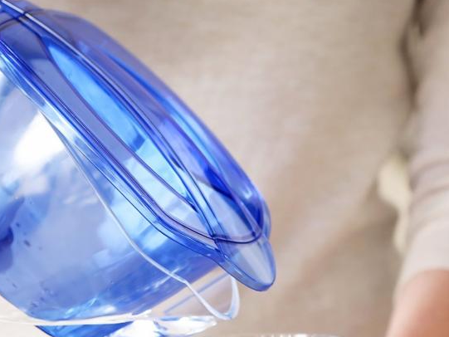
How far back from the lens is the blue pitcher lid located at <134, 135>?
99.5 centimetres.
